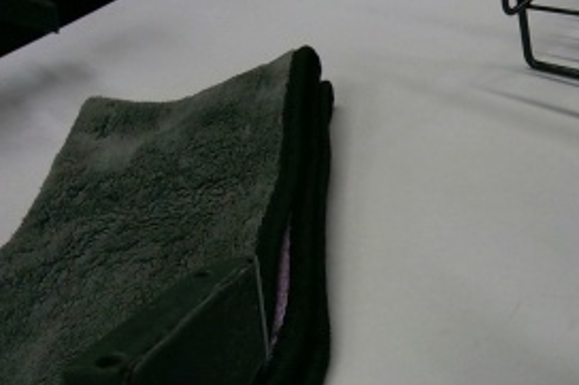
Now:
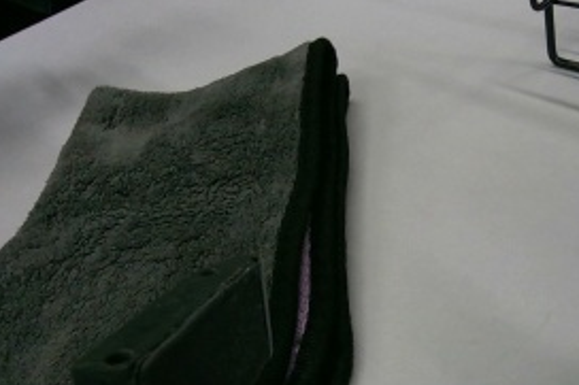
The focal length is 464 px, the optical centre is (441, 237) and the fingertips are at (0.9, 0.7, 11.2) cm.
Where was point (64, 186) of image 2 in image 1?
[57, 192]
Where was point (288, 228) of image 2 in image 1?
[268, 227]
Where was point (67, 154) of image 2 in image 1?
[60, 162]
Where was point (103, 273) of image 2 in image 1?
[92, 273]
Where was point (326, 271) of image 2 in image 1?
[305, 267]
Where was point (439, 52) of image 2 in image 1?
[421, 57]
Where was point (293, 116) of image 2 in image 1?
[276, 121]
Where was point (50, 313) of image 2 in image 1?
[39, 313]
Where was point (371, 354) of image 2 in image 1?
[348, 345]
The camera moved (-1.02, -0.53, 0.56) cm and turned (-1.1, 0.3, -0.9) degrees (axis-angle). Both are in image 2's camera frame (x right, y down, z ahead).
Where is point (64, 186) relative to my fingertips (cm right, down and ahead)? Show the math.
Same point in image 1: (57, 192)
Lens distortion: small
Corrected for the turn = (57, 192) rotated by (1.1, -0.3, 0.9) degrees = (53, 177)
Disparity in x = 53 - 64 = -11 px
Pixels from centre = 53 - 441 = -388 px
Depth = (focal length * move right - pixels from centre * move ahead) / disparity = (464 * (-1.02) - (-388) * 0.56) / (-11) = (-473.28 - (-217.28)) / (-11) = -256 / (-11) = 23.3 cm
Right of the camera ≈ -19.1 cm
Down from the camera ≈ -2.6 cm
From the fingertips = (right, down, depth) - fingertips = (-19.1, -2.6, 23.3) - (0.9, 0.7, 11.2) = (-20.0, -3.3, 12.1) cm
Is that point where the fingertips would close? no
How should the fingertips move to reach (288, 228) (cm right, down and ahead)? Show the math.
Same point in image 1: (268, 227)
Lens distortion: small
Corrected for the turn = (268, 227) rotated by (1.1, -0.3, 0.9) degrees = (265, 215)
Disparity in x = 265 - 288 = -23 px
Pixels from centre = 265 - 441 = -176 px
Depth = (focal length * move right - pixels from centre * move ahead) / disparity = (464 * (-1.02) - (-176) * 0.56) / (-23) = (-473.28 - (-98.56)) / (-23) = -374.72 / (-23) = 16.3 cm
Right of the camera = (x - centre x) * depth / focal length = (288 - 441) * 16.3 / 464 = -5.4 cm
Down from the camera = (y - centre y) * depth / focal length = (228 - 237) * 16.3 / 464 = -0.3 cm
From the fingertips = (right, down, depth) - fingertips = (-5.4, -0.3, 16.3) - (0.9, 0.7, 11.2) = (-6.3, -1.0, 5.1) cm
Is that point where the fingertips would close? no
